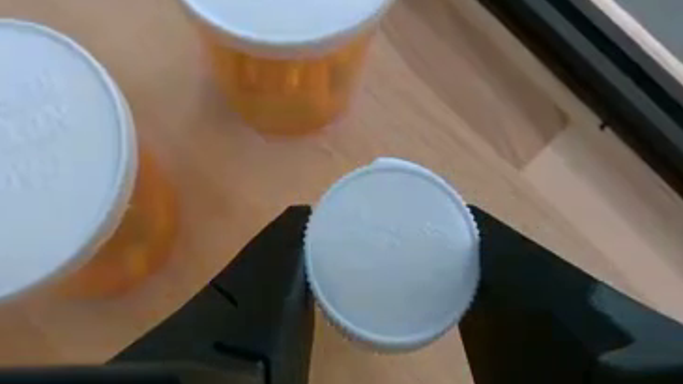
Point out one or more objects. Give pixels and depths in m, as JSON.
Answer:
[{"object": "small white-capped bottle", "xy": [393, 251], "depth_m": 0.093}]

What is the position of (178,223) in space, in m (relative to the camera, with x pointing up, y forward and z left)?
(-0.008, 0.156, 0.042)

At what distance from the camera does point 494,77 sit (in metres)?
0.222

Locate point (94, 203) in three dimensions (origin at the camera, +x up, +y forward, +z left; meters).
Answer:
(-0.002, 0.091, 0.037)

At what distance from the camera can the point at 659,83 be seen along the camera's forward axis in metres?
0.208

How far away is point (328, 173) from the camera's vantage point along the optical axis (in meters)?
0.163

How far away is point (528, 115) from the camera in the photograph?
22.0 cm

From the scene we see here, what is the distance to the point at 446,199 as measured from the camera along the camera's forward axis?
0.312 feet

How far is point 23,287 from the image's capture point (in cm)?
8.8

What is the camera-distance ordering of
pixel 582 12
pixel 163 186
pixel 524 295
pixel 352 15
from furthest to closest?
pixel 582 12, pixel 163 186, pixel 352 15, pixel 524 295

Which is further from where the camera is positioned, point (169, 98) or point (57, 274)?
point (169, 98)

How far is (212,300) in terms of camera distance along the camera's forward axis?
7.0cm

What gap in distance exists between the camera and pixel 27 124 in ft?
0.299

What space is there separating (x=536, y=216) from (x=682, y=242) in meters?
0.084

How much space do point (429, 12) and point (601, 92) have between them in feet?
0.229

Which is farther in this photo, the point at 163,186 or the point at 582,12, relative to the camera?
the point at 582,12

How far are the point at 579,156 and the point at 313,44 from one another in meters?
0.149

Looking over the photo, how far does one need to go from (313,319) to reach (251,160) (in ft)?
0.247
